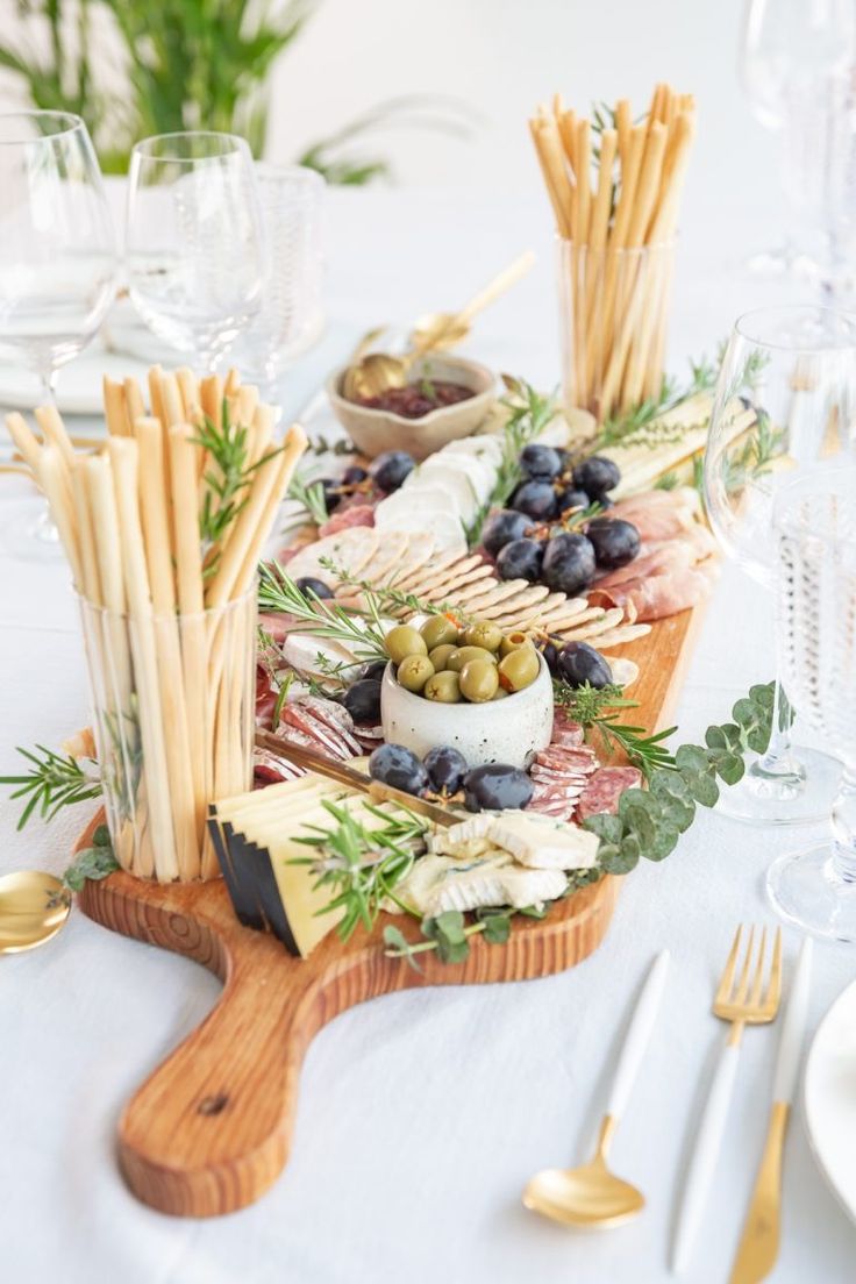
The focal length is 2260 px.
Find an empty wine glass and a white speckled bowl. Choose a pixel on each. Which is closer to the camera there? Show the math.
Empty wine glass: at (195, 241), depth: about 134.9 cm
White speckled bowl: at (471, 721), depth: about 105.3 cm
Depths: 105.3 < 134.9
Closer to the camera: white speckled bowl
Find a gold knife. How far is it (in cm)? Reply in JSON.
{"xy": [356, 779], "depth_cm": 104.0}
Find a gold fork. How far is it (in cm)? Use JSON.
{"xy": [740, 1013], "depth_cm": 95.6}
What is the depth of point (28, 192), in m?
1.29
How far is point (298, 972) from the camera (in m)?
0.96
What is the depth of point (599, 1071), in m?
0.94
